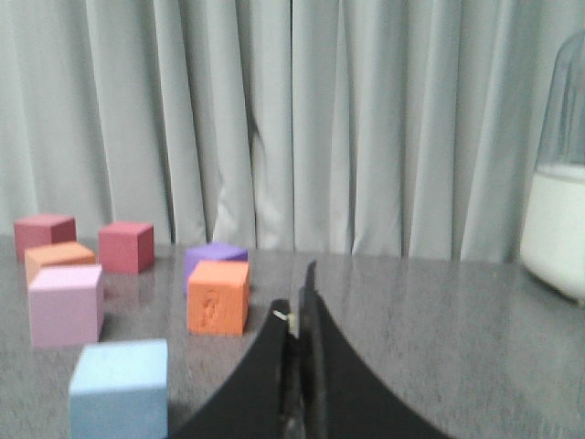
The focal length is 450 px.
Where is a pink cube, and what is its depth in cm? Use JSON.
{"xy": [126, 242], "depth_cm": 64.3}
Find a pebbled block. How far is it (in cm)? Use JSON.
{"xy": [218, 296], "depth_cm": 47.7}
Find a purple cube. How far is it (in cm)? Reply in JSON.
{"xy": [216, 251], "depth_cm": 57.3}
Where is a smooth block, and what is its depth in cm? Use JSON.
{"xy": [119, 380], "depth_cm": 29.8}
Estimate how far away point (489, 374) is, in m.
0.430
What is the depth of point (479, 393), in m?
0.397
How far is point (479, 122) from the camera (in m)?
0.736
